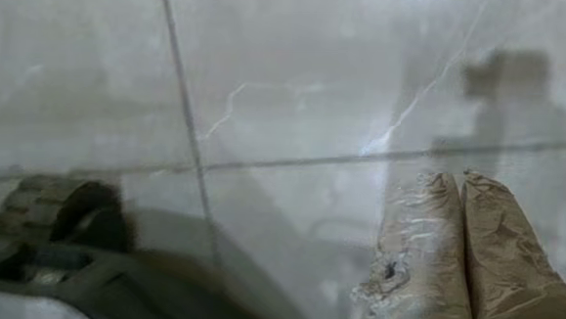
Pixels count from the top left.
- depth reading for the surface at (47,236): 52.8cm
- distance camera to the surface at (333,229): 61.5cm
- measured depth of the surface at (305,291): 64.2cm
- the surface at (216,183) distance from viewpoint: 63.4cm
- true distance the surface at (47,236) to the surface at (295,262): 22.7cm
